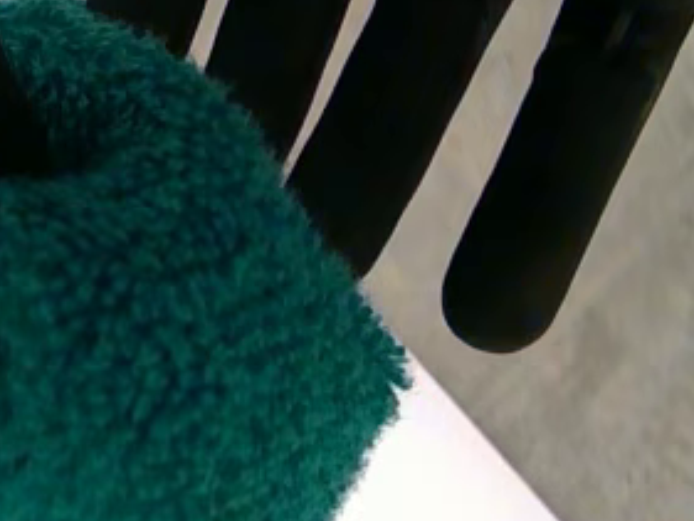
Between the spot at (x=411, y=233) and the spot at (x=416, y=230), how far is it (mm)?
5 mm
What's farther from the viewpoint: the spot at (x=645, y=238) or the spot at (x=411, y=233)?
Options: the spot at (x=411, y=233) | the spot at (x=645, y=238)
the spot at (x=411, y=233)
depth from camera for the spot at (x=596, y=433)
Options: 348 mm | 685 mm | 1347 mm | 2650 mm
685 mm
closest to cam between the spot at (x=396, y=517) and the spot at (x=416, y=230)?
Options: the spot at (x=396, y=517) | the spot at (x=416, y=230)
the spot at (x=396, y=517)
